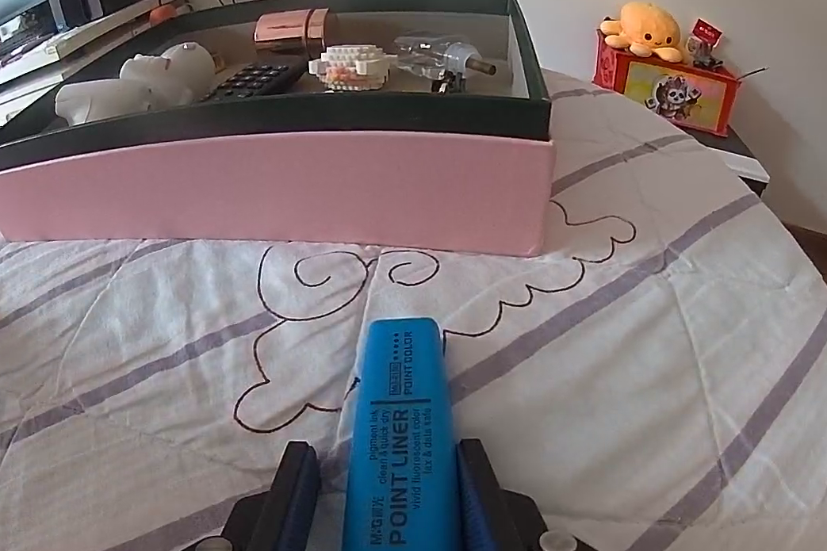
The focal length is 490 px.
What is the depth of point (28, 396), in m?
0.14
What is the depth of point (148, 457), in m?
0.12
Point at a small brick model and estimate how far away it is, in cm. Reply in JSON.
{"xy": [350, 66], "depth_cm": 25.1}
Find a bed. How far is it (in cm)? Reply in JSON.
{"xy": [667, 426], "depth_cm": 11.5}
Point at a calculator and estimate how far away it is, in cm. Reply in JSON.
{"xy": [250, 82], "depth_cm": 25.7}
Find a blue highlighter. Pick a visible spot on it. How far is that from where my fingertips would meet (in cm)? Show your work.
Where the fingertips would meet: pixel (384, 469), depth ~ 12.9 cm
Blue highlighter: pixel (401, 498), depth ~ 9.8 cm
Forward = object depth - fingertip depth = 9.8 - 12.9 = -3.1 cm
Right of the fingertips ~ 0.3 cm
Down from the fingertips ~ -0.2 cm
Total distance = sqrt(forward**2 + right**2 + down**2) = sqrt((-3.1)**2 + 0.3**2 + (-0.2)**2) = 3.1 cm
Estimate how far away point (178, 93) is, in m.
0.25
